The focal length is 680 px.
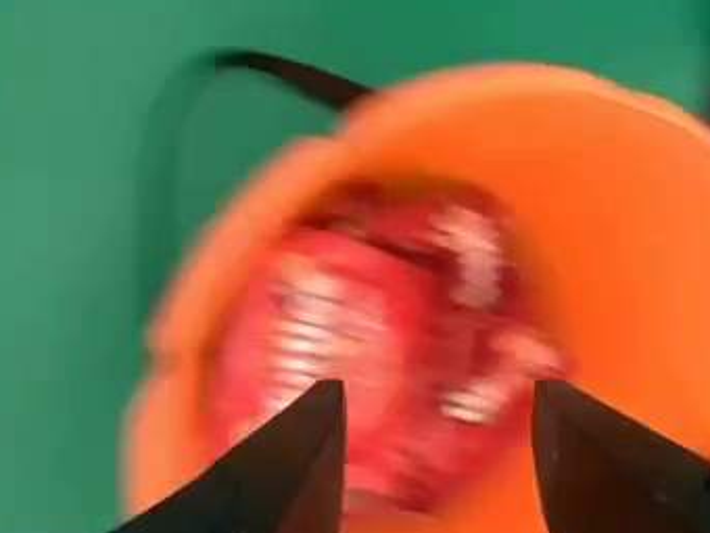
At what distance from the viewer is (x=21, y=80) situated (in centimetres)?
24.5

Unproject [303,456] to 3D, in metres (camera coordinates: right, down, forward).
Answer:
(-0.006, 0.022, 0.077)

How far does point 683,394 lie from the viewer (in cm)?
20.6

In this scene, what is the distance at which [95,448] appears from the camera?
258mm

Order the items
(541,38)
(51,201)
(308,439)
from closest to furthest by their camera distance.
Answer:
(308,439)
(51,201)
(541,38)

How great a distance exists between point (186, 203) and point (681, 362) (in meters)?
0.183

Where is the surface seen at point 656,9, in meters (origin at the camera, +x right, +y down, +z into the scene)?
(0.140, -0.119, 0.316)

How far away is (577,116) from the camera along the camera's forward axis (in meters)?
0.159

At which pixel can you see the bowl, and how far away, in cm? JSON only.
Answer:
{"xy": [663, 270], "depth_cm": 19.6}

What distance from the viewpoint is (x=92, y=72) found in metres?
0.251

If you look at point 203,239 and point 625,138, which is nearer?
point 625,138

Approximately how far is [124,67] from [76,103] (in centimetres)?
2.2

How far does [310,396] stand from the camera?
9.8 cm

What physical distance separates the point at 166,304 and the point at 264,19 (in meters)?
0.117

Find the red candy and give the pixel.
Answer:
(381, 331)

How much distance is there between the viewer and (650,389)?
0.214 m

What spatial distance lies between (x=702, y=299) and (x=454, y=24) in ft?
0.518

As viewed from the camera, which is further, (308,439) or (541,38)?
(541,38)

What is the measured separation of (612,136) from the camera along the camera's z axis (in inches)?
6.52
